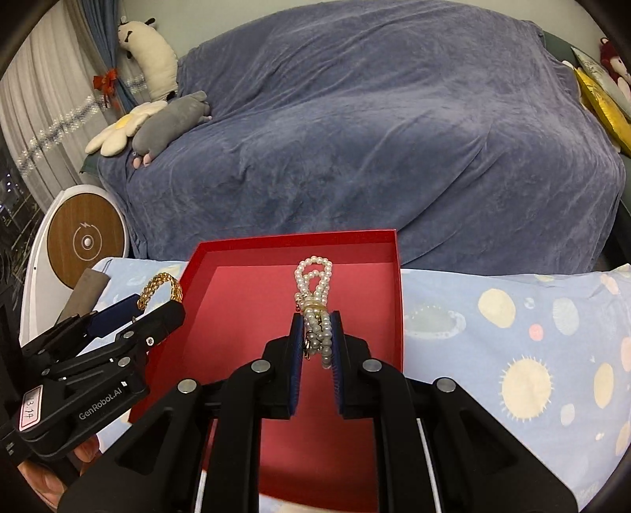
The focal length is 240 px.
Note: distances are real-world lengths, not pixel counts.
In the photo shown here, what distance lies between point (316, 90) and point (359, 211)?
0.542m

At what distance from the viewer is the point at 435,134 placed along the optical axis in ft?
1.627

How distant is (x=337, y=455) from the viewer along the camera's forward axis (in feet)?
0.485

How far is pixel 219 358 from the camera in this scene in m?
0.231

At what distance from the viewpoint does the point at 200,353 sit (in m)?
0.238

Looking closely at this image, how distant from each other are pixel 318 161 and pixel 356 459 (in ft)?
2.055

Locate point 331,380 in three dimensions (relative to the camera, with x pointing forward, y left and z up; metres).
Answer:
(0.195, -0.014, -0.110)

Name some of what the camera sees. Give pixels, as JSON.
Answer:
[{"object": "looped pearl bracelet", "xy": [314, 272]}, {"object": "bangle", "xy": [162, 284]}]

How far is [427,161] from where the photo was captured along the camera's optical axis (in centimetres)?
52.7

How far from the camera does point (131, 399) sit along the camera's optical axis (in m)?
0.070

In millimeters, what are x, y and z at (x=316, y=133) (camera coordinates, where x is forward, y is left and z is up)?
(590, -3, 326)

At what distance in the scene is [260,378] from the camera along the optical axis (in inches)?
2.70

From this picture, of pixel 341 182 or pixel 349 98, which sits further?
pixel 349 98

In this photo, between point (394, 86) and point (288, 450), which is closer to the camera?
point (288, 450)

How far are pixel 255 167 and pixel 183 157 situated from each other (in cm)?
32.6

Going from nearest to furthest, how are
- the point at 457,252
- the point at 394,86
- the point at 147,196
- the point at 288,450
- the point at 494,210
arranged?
the point at 288,450
the point at 494,210
the point at 457,252
the point at 394,86
the point at 147,196

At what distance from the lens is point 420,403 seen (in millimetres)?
60

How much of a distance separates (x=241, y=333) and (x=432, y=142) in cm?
57.6
